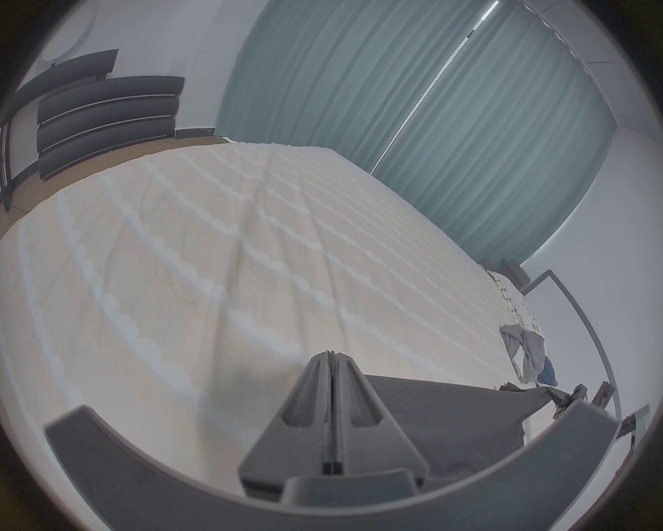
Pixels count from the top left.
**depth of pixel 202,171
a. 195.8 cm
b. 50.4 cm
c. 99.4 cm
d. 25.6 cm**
d. 25.6 cm

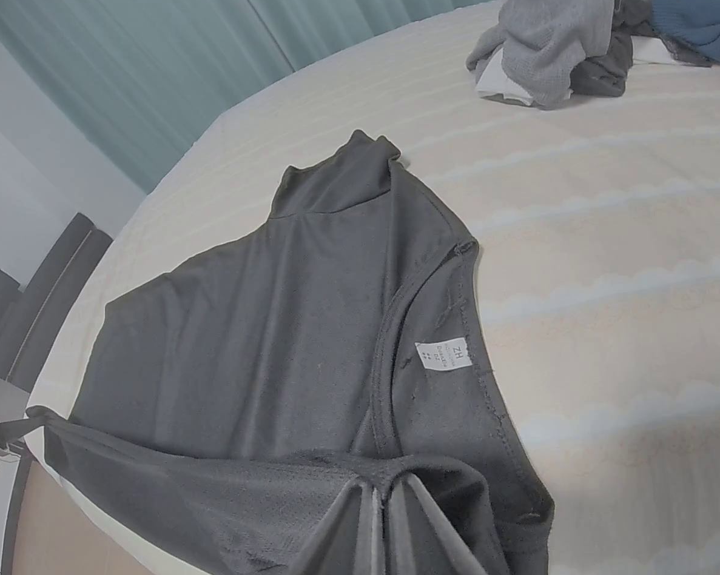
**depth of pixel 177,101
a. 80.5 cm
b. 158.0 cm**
b. 158.0 cm

